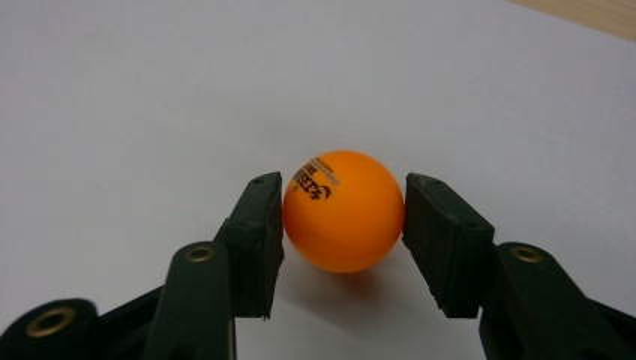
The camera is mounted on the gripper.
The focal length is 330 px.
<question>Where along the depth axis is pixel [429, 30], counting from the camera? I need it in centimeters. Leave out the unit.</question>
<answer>19</answer>
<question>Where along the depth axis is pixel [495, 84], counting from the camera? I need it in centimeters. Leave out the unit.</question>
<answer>17</answer>
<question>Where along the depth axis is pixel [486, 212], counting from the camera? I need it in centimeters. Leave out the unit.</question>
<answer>14</answer>
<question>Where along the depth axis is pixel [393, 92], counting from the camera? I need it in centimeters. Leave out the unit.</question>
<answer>17</answer>
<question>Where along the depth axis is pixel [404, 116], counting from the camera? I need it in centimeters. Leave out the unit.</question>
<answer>16</answer>
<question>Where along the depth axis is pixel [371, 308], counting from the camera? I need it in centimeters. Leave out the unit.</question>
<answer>12</answer>
